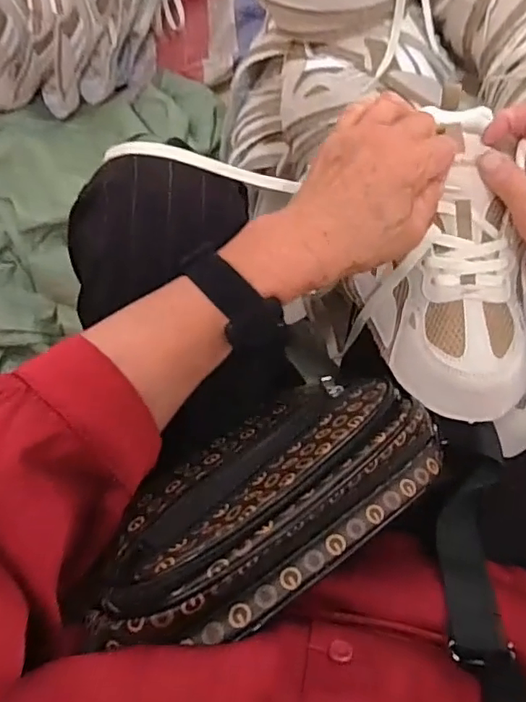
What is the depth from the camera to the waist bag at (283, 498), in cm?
31.6
